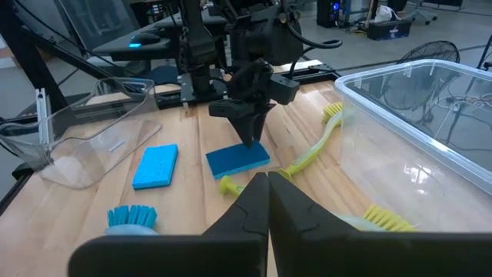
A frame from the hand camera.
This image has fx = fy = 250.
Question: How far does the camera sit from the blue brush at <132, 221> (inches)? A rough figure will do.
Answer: 13 inches from the camera.

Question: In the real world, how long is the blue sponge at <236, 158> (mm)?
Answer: I'd put the blue sponge at <236, 158> at 103 millimeters.

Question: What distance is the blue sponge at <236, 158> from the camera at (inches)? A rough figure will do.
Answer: It's about 18 inches away.

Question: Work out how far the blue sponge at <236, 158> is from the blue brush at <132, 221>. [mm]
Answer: Best guess: 194 millimeters.

